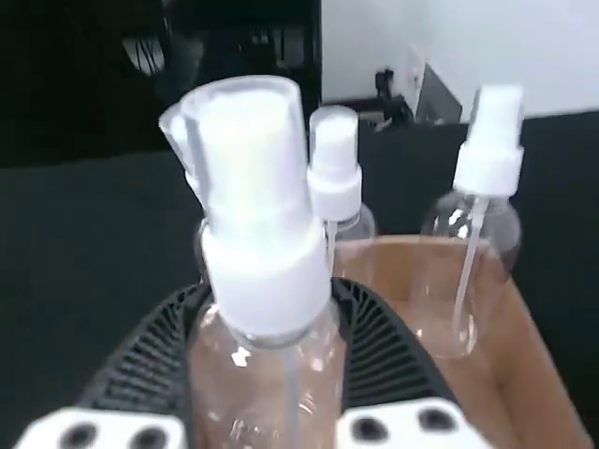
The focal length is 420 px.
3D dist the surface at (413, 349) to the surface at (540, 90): 73.2 centimeters
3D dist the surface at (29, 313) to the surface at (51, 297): 1.5 centimeters
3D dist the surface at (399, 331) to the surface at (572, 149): 32.9 centimeters
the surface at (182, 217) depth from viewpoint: 30.7 centimeters
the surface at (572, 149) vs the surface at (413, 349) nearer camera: The surface at (413, 349)
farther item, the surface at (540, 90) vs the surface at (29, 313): The surface at (540, 90)
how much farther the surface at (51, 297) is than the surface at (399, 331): 17.1 centimeters
